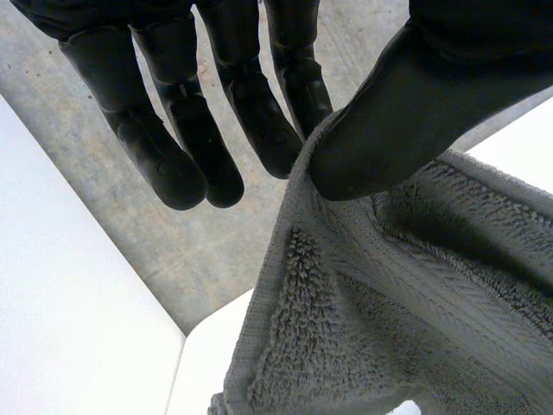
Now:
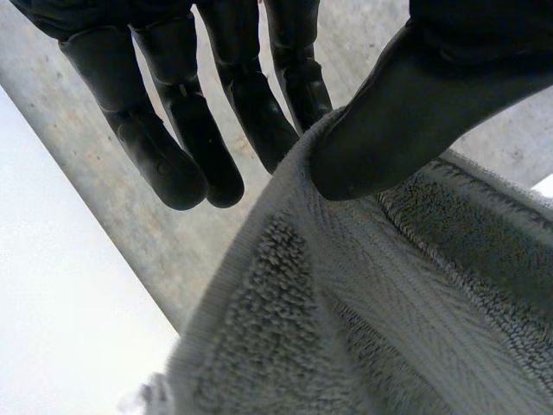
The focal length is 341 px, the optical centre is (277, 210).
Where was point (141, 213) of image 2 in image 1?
[90, 141]
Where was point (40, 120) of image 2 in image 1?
out of view
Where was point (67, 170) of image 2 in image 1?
[1, 87]
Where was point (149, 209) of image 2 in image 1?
[100, 136]
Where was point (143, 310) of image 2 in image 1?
[93, 242]
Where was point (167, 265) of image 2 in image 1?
[120, 198]
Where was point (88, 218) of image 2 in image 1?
[29, 142]
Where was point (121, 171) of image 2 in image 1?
[66, 92]
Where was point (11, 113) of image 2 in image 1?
out of view
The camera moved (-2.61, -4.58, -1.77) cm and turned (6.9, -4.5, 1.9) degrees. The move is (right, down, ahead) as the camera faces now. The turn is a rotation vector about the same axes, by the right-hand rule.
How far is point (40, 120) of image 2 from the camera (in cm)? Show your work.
Same point in image 1: out of view, so can't triangulate
Estimated depth ≈ 64.3 cm
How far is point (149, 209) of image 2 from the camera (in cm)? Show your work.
Same point in image 1: (100, 136)
Lens distortion: small
Corrected for the turn = (100, 136) rotated by (-6.9, 4.5, -1.9) degrees = (134, 185)
Parallax in y = 185 - 209 = -24 px
Pixels from centre = 185 - 210 = -25 px
Depth = (focal length × move down - pixels from centre × move ahead) / parallax = (341 × (-4.58) - (-25) × (-1.77)) / (-24) = (-1561.78 - 44.25) / (-24) = -1606.03 / (-24) = 66.9 cm
